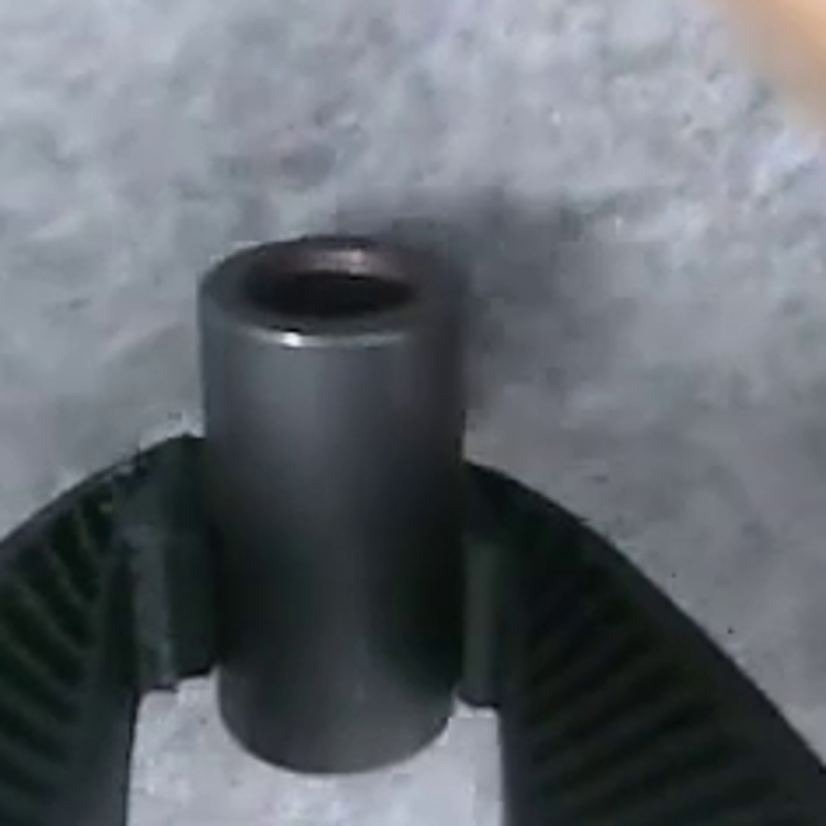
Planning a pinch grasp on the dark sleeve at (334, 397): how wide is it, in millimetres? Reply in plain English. The width across the dark sleeve at (334, 397) works out to 18 mm.
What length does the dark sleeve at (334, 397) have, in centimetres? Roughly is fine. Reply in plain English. The physical length of the dark sleeve at (334, 397) comes to roughly 4 cm.
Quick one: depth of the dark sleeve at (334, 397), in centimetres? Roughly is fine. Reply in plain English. In this image, the depth of the dark sleeve at (334, 397) is roughly 10 cm.
